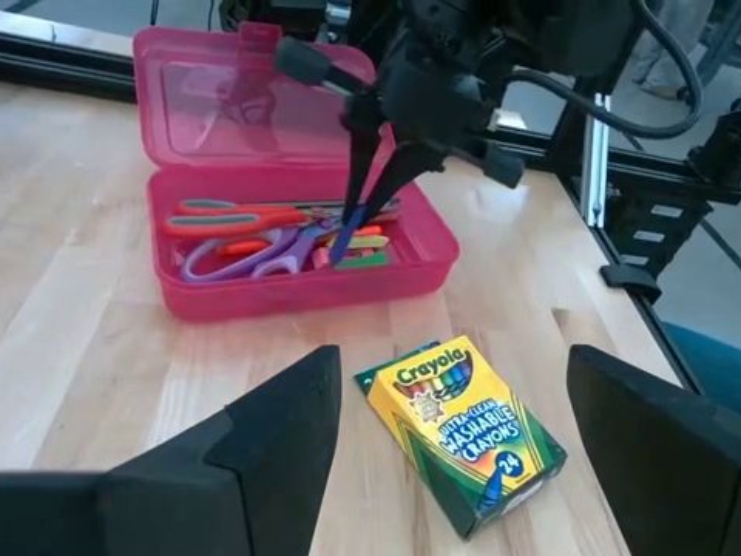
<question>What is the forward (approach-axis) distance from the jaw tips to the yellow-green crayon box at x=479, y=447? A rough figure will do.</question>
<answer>Still 13cm.</answer>
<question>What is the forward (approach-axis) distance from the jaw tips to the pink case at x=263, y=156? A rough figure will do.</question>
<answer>Still 34cm.</answer>
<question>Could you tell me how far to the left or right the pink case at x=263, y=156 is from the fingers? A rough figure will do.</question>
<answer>14cm to the left.</answer>
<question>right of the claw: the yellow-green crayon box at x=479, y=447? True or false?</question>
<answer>True.</answer>
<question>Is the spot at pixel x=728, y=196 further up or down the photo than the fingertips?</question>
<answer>The spot at pixel x=728, y=196 is further up in the photo.</answer>
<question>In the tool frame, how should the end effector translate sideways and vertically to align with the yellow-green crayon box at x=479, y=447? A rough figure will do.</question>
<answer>You'd move 3cm to the right and 12cm down.</answer>
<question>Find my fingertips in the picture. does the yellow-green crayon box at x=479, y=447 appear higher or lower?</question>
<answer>The yellow-green crayon box at x=479, y=447 is lower in the picture.</answer>
